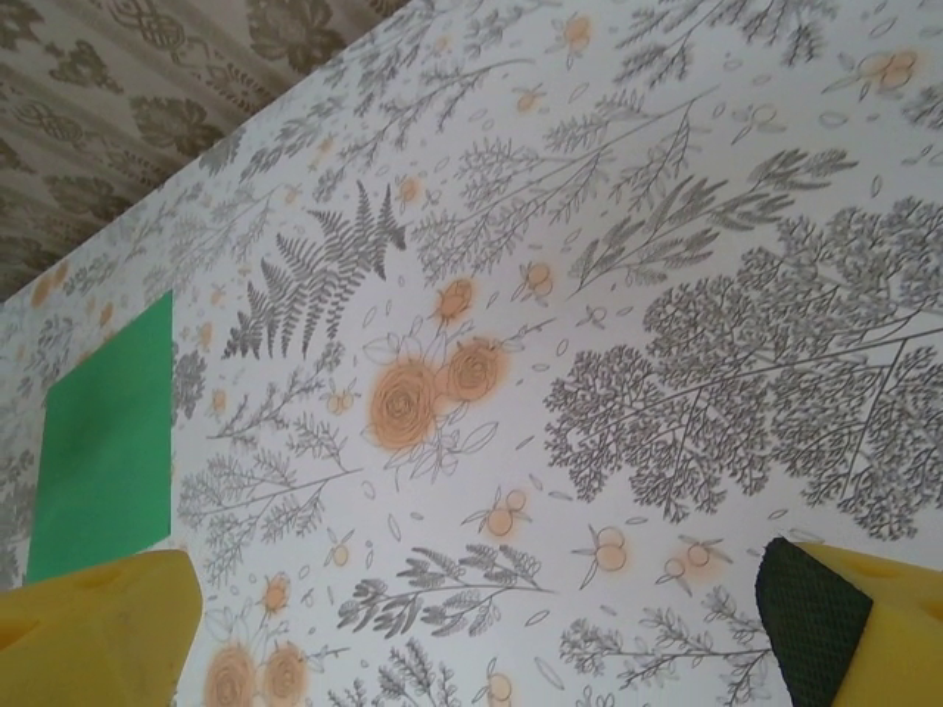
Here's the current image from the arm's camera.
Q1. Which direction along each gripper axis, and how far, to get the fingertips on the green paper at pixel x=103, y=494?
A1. Go 26.8 centimeters to the left, 19.5 centimeters down and 26.3 centimeters forward.

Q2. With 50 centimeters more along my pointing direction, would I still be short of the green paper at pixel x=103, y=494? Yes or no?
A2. No.

